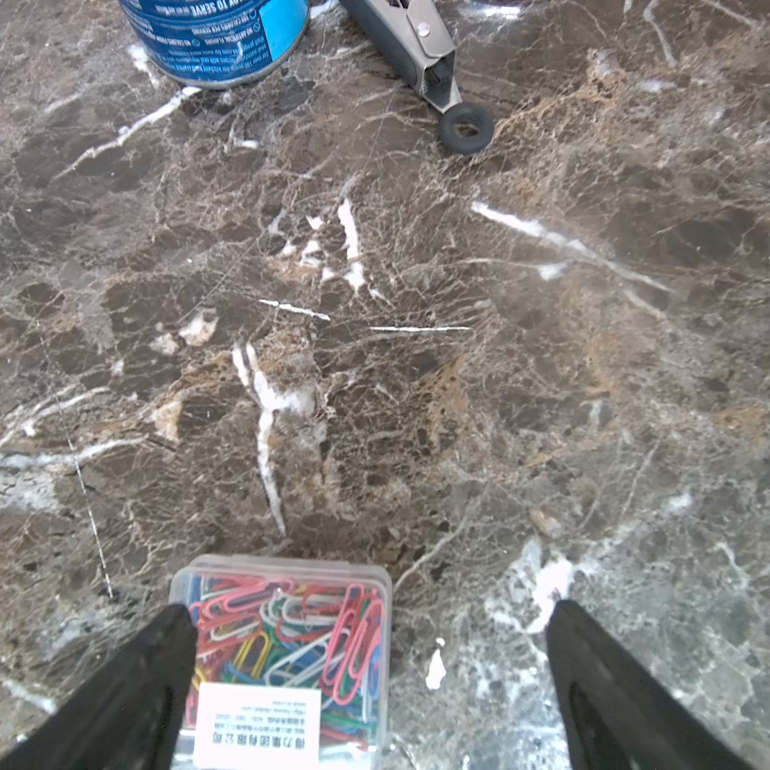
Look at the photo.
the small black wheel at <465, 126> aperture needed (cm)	2.4
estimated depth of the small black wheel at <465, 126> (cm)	18.9
